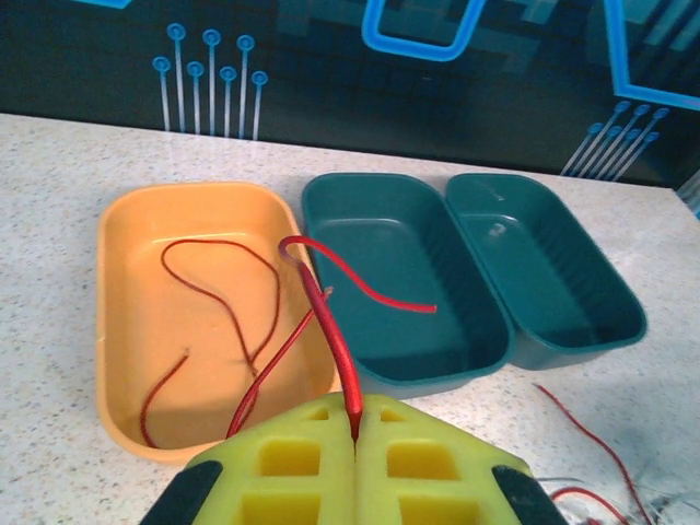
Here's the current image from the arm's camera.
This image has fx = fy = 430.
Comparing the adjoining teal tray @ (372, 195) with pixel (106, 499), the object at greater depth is the adjoining teal tray @ (372, 195).
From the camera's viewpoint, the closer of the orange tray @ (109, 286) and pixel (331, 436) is pixel (331, 436).
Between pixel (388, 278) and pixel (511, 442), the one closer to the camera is pixel (511, 442).
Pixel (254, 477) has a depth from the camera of 6.1 centimeters.
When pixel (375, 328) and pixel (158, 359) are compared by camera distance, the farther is pixel (375, 328).
